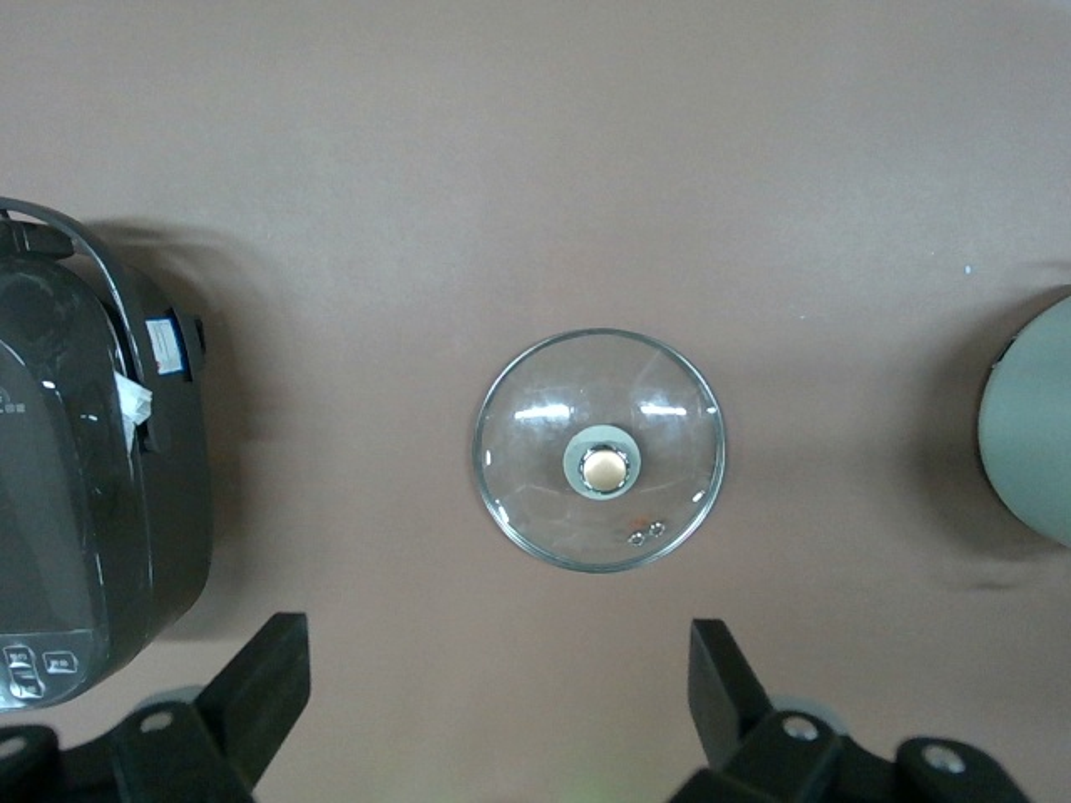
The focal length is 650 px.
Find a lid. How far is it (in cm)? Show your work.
Position in the image: (599, 430)
Edge pixels: (474, 450), (723, 450)
Size in the image = 723 − 474 = 249 px
Real size ≈ 24.1 cm
Depth = focal length × real size ÷ size in the image = 650 × 24.1 ÷ 249 = 62.9 cm
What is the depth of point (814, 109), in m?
0.573
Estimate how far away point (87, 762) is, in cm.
10.2
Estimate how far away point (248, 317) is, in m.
0.616
